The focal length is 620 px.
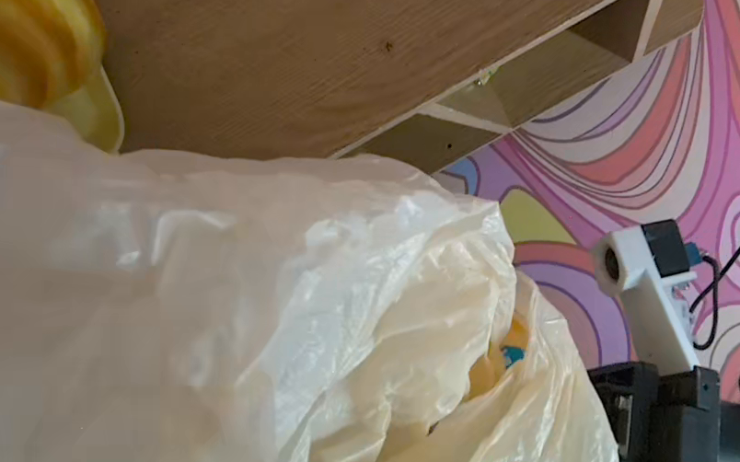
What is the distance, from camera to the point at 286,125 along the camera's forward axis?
0.372 meters

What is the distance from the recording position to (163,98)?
1.306ft

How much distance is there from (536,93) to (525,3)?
0.323m

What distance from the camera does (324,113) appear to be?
1.192ft

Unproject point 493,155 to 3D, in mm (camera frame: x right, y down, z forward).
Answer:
(148, -84, 715)

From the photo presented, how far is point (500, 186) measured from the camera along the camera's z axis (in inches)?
28.14

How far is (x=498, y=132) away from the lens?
0.599 m

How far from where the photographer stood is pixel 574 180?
67.9 centimetres

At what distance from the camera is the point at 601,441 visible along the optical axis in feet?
0.638

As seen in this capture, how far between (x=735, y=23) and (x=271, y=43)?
517mm

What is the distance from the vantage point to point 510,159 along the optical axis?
708 millimetres

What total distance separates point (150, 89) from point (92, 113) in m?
0.031

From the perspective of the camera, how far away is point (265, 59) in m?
0.374

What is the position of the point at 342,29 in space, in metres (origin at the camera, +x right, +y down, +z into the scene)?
(-0.012, -0.105, 0.356)

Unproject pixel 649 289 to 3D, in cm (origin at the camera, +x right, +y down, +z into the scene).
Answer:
(15.2, 3.1, 31.3)

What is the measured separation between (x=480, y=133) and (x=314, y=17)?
1.058 feet
